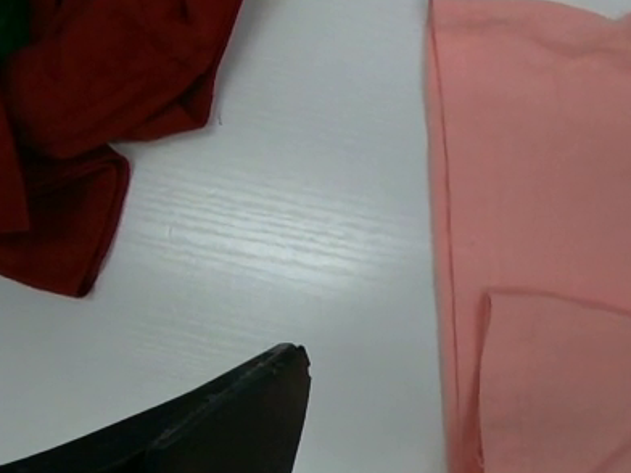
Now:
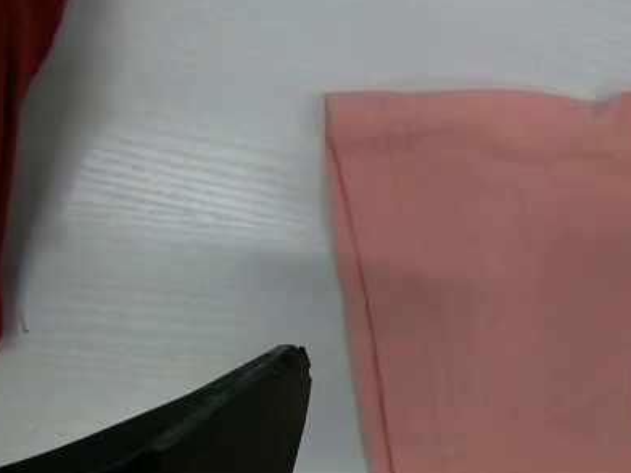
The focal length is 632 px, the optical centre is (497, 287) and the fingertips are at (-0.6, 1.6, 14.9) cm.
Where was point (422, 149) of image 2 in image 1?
[491, 34]
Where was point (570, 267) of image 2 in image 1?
[590, 132]
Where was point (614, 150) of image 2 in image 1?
[625, 50]
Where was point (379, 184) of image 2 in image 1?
[460, 56]
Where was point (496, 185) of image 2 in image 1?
[540, 66]
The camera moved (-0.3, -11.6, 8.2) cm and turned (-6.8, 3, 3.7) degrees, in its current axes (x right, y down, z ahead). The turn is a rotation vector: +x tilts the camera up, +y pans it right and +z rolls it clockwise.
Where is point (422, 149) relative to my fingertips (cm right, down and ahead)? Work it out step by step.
Match in image 1: (491, 34)
Lens distortion: small
Corrected for the turn = (491, 34) rotated by (6.8, -3, -3.7) degrees = (437, -57)
Shift in y = -57 - 149 = -206 px
Pixels from centre = -57 - 287 = -344 px
Depth = (focal length × move down - pixels from centre × move ahead) / shift = (632 × (-11.6) - (-344) × 8.2) / (-206) = (-7331.2 - (-2820.8)) / (-206) = -4510.4 / (-206) = 21.9 cm
Right of the camera = (x - centre x) × depth / focal length = (422 - 497) × 21.9 / 632 = -2.6 cm
Down from the camera = (y - centre y) × depth / focal length = (149 - 287) × 21.9 / 632 = -4.8 cm
From the fingertips = (right, down, depth) - fingertips = (-2.6, -4.8, 21.9) - (-0.6, 1.6, 14.9) = (-2.0, -6.4, 7.0) cm
Between the fingers? no
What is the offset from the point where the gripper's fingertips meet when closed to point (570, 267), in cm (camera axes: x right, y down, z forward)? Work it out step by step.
Match in image 1: (590, 132)
Lens distortion: small
Corrected for the turn = (590, 132) rotated by (6.8, -3, -3.7) degrees = (546, 46)
Shift in y = 46 - 267 = -221 px
Pixels from centre = 46 - 287 = -241 px
Depth = (focal length × move down - pixels from centre × move ahead) / shift = (632 × (-11.6) - (-241) × 8.2) / (-221) = (-7331.2 - (-1976.2)) / (-221) = -5355 / (-221) = 24.2 cm
Right of the camera = (x - centre x) × depth / focal length = (570 - 497) × 24.2 / 632 = 2.8 cm
Down from the camera = (y - centre y) × depth / focal length = (267 - 287) × 24.2 / 632 = -0.8 cm
From the fingertips = (right, down, depth) - fingertips = (2.8, -0.8, 24.2) - (-0.6, 1.6, 14.9) = (3.4, -2.4, 9.3) cm
Between the fingers? no
